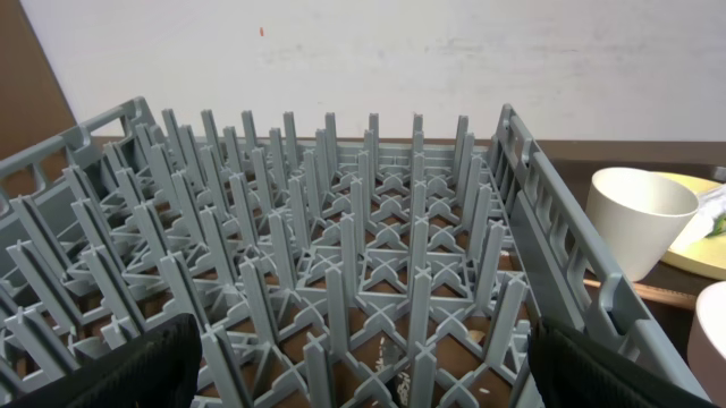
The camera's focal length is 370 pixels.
The cup @ 636,224 is located 28.2 cm from the end effector's fingertips.
